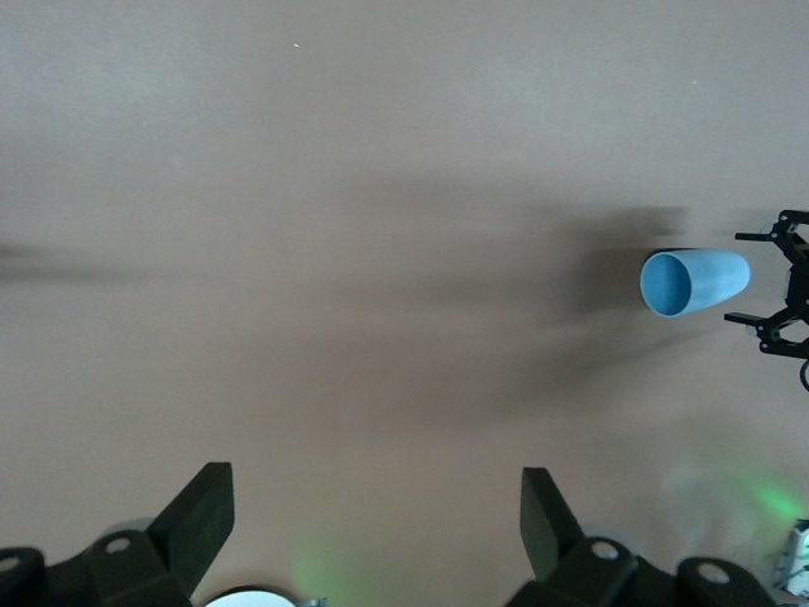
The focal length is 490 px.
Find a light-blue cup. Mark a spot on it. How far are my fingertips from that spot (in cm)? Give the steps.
Where the fingertips would meet: pixel (377, 494), depth ≈ 16.4 cm
Light-blue cup: pixel (705, 283), depth ≈ 55.3 cm
Ahead = object depth − fingertip depth = 55.3 − 16.4 = 38.9 cm
Right of the fingertips ≈ 34.8 cm
Down from the fingertips ≈ -9.1 cm
Distance = √(ahead² + right² + down²) = √(38.9² + 34.8² + (-9.1)²) = 53.0 cm
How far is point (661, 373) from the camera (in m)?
0.68
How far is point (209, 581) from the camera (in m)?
0.60
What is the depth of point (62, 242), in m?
0.44
